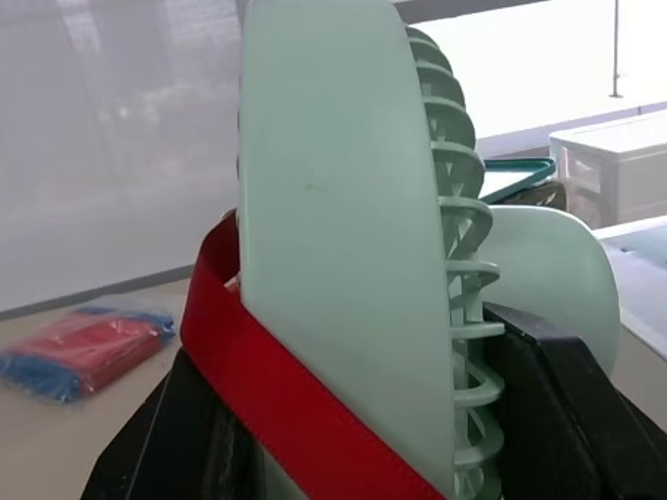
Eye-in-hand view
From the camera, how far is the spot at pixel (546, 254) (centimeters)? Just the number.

11.1

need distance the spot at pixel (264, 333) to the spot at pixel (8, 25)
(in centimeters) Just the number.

76.6

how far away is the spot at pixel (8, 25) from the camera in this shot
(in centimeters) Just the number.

67.9

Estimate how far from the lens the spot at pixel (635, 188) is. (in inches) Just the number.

20.7

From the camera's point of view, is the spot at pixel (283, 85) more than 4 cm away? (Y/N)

Y

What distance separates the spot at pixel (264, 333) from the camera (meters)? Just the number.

0.062

